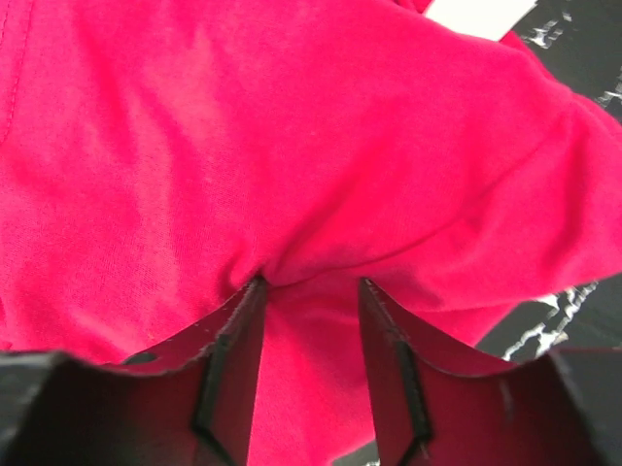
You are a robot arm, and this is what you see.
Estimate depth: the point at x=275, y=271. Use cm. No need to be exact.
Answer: approximately 14 cm
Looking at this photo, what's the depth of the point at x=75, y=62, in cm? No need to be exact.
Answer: approximately 13 cm
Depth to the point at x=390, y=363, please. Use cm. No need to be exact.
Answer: approximately 9 cm
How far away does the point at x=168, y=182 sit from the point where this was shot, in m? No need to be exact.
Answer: approximately 0.13 m
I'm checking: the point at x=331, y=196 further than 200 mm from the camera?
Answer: no
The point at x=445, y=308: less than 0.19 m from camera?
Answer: yes
